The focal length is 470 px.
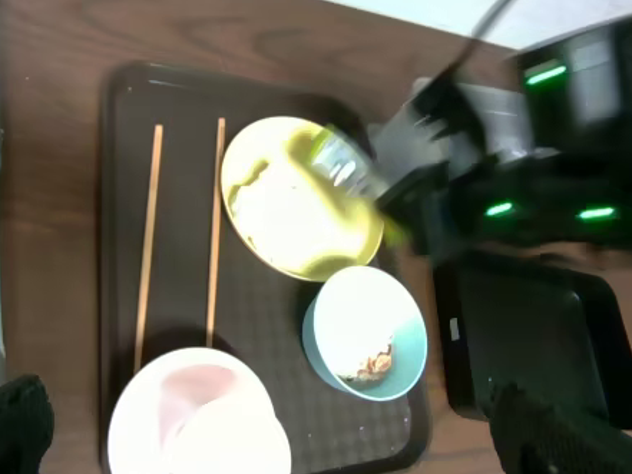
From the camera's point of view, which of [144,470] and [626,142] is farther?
[144,470]

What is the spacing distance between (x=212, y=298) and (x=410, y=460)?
240 millimetres

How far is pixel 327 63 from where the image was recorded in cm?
59.5

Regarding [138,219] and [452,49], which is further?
[452,49]

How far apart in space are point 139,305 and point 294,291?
0.147 m

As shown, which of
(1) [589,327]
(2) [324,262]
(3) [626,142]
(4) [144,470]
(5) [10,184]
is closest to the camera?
(3) [626,142]

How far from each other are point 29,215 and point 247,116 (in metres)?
0.240

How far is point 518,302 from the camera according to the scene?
1.962 ft

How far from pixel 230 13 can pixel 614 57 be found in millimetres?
430

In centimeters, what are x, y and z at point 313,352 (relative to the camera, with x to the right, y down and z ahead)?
(-0.4, 10.4, 41.8)

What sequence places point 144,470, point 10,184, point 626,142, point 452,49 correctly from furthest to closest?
point 452,49 → point 10,184 → point 144,470 → point 626,142

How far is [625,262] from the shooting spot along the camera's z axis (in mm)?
756

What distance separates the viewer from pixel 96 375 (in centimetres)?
33.9

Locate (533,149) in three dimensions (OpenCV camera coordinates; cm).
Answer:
(12.6, -5.1, 28.5)

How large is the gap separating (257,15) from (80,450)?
0.504m

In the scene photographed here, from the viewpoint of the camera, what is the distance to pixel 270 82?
1.754 ft

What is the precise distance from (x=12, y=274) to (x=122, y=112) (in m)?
0.180

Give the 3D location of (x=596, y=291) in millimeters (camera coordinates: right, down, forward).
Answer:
(366, 71, 647)

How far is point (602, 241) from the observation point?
27.6 cm

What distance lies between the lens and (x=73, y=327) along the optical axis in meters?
0.342

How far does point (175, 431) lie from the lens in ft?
1.147

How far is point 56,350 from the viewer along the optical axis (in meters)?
0.331

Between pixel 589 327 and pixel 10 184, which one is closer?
pixel 10 184
